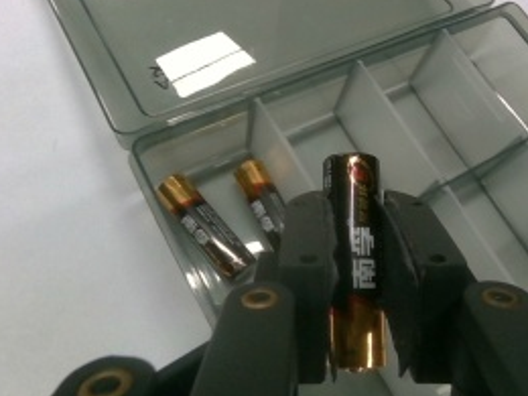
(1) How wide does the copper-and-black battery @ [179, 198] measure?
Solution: 0.5 inches.
